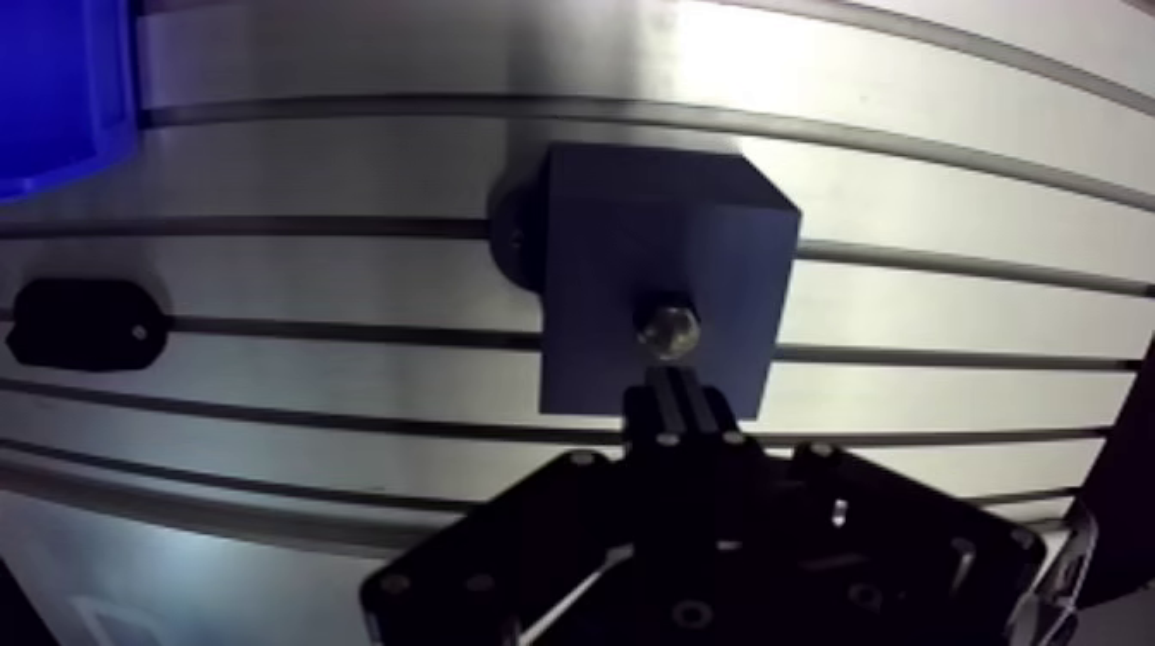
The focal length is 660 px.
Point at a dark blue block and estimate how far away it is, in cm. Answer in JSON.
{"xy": [671, 219], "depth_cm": 18.4}
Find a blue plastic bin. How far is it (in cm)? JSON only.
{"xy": [66, 36], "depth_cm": 21.4}
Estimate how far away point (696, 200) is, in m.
0.186
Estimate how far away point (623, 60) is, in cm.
22.7
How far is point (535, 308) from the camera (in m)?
0.276
